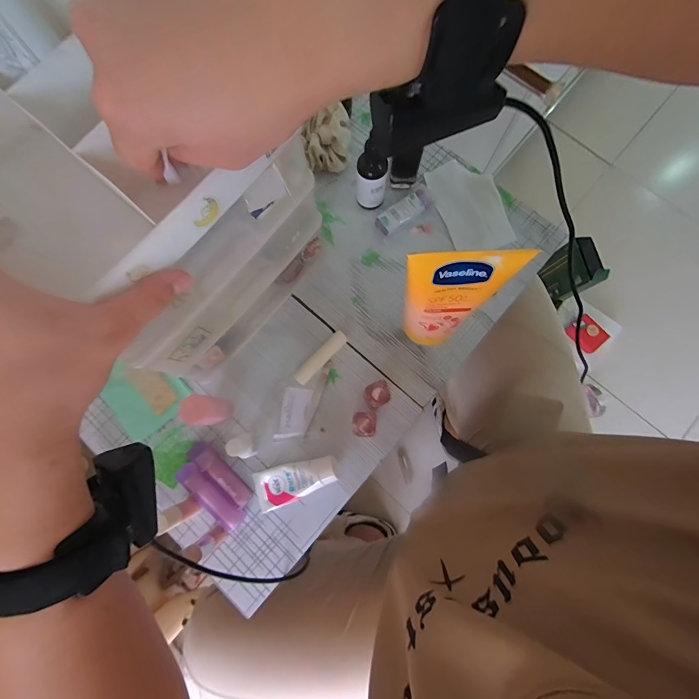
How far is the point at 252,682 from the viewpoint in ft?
1.293

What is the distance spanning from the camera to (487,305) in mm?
443

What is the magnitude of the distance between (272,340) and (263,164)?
8.83 inches

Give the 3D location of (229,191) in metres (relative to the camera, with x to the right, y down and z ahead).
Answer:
(-0.083, -0.109, 0.240)

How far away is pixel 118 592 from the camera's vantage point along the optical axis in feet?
0.725

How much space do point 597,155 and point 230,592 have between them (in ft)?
4.851

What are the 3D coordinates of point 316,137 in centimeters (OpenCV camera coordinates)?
(-4.3, -27.2, 44.6)

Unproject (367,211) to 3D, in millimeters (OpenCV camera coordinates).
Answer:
(24, -183, 464)

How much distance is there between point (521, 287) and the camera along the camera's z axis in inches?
17.60

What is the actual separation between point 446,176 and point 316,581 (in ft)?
1.859

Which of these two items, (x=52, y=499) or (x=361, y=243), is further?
(x=361, y=243)

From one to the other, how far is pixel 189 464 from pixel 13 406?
0.245 m

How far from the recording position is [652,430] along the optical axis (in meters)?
0.958

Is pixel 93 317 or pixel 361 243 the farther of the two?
pixel 361 243

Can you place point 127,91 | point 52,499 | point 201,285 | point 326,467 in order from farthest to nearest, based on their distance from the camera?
point 326,467, point 201,285, point 52,499, point 127,91

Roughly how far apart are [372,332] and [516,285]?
194 millimetres

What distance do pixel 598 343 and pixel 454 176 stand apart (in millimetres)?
752

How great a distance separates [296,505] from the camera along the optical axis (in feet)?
1.302

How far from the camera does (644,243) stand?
3.727 ft

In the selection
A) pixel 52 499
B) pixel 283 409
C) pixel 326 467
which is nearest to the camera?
pixel 52 499

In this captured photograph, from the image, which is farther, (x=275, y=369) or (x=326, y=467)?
(x=275, y=369)

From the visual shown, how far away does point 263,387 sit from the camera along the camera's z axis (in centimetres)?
42.6

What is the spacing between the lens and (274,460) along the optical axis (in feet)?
1.343
